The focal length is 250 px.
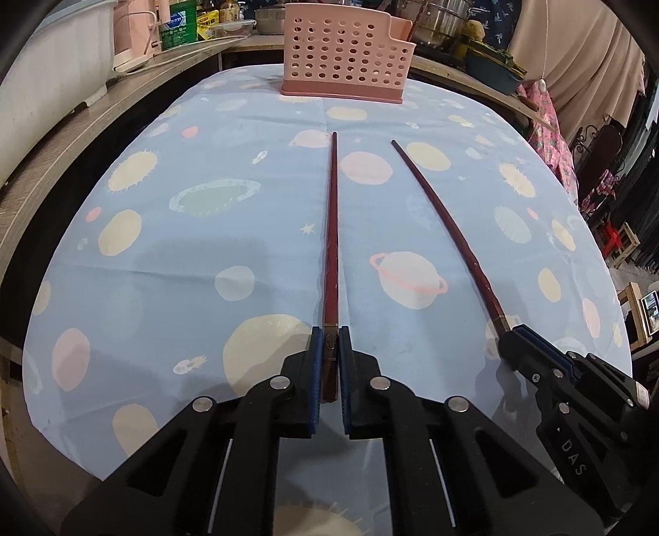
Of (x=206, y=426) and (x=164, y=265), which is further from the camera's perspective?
(x=164, y=265)

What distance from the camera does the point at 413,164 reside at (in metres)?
0.22

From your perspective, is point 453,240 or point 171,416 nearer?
point 171,416

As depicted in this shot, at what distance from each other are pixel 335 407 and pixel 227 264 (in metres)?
0.10

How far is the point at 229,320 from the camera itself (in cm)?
12.9

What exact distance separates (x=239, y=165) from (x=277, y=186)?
4.8 cm

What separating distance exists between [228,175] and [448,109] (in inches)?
15.36

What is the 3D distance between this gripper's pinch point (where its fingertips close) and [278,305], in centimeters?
3.3

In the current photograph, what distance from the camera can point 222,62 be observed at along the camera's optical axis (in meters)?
0.47

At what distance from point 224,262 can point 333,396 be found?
0.10m

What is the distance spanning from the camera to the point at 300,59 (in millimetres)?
256

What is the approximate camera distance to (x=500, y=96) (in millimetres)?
519

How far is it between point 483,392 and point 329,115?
30.7cm

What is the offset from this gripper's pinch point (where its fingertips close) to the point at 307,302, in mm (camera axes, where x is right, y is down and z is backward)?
(-13, -15, -10)

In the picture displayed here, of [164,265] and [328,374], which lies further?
[164,265]

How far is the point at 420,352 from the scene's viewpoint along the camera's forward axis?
0.13 meters

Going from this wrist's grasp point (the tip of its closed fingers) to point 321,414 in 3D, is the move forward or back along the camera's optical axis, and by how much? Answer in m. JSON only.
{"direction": "back", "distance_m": 0.022}

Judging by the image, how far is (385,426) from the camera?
0.06 metres

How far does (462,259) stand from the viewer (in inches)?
6.64

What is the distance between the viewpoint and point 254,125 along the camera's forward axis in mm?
238

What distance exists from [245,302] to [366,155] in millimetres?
172

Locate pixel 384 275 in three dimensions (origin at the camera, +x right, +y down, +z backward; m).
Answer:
(0.034, 0.005, -0.154)

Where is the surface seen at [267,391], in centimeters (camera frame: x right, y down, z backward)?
(-1.9, 3.8, -6.9)

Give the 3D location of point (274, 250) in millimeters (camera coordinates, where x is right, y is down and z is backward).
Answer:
(-35, -10, -156)

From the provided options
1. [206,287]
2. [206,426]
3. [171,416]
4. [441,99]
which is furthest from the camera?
[441,99]

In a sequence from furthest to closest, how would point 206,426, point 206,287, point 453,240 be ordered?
point 453,240, point 206,287, point 206,426

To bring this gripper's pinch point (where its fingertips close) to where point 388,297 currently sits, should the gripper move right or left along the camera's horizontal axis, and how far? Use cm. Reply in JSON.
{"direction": "right", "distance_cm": 3.4}
